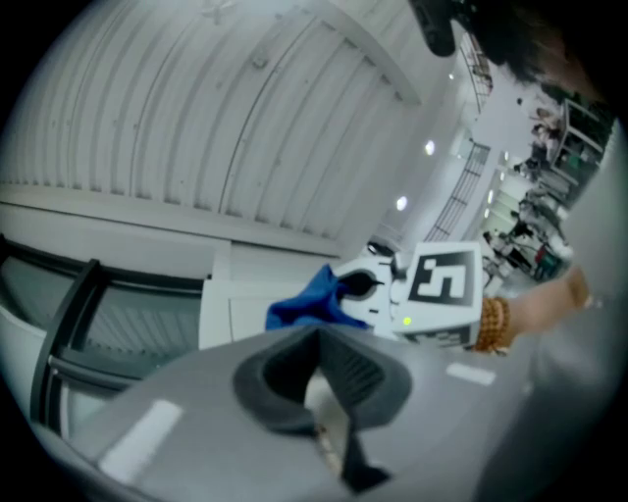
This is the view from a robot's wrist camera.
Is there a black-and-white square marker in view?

Yes, there is a black-and-white square marker on the white device near the person's wrist.

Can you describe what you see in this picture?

A fisheye view of a bright indoor space with a ribbed pale surface, dark-framed panels, a person's arm beside a gripper-like device with a black-and-white marker, something blue, and a busy area in the background.

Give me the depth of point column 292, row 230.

approximately 1397 millimetres

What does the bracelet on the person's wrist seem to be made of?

It seems to be made of brown beads, possibly wooden.

